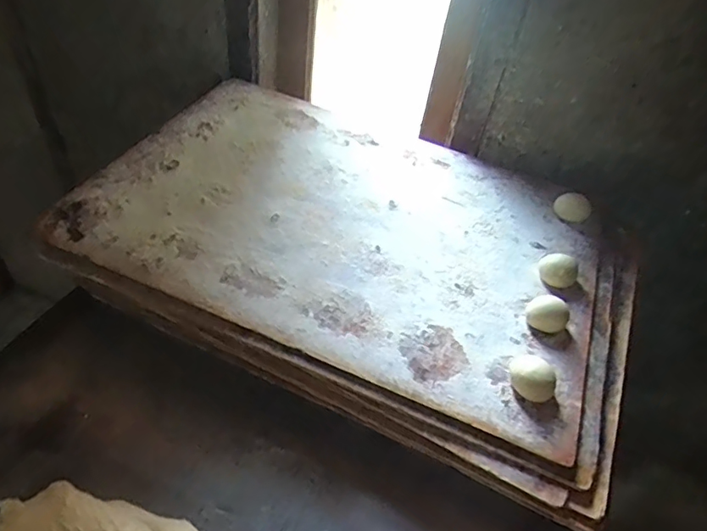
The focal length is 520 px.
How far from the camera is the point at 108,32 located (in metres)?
0.94

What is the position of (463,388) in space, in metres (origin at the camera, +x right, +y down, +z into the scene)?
(0.104, 0.117, 0.490)

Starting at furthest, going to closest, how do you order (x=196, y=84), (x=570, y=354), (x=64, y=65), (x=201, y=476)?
(x=64, y=65)
(x=196, y=84)
(x=570, y=354)
(x=201, y=476)

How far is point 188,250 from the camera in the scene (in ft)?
1.90

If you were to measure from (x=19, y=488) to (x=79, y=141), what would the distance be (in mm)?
943

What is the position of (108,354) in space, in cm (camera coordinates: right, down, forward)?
(-26.7, 9.8, 56.3)

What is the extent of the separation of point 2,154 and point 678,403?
1660 mm

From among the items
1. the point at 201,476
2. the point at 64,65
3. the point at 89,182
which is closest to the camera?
the point at 201,476

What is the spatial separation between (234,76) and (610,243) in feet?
2.18

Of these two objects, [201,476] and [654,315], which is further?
[654,315]

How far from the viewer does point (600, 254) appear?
0.66m

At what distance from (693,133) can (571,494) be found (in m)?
0.55

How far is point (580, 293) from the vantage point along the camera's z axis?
60.3 centimetres

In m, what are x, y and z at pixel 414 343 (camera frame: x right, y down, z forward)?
(0.062, 0.079, 0.520)

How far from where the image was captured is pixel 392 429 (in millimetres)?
481

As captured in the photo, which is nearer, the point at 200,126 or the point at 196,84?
the point at 200,126

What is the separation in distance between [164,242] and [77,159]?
81.5 centimetres

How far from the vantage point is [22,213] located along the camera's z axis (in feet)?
4.69

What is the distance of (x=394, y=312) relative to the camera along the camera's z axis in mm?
547

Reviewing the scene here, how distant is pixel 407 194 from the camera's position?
0.69 meters

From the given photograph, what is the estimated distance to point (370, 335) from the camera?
0.52 metres

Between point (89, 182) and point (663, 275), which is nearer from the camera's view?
point (89, 182)

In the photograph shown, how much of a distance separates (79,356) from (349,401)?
0.30 meters
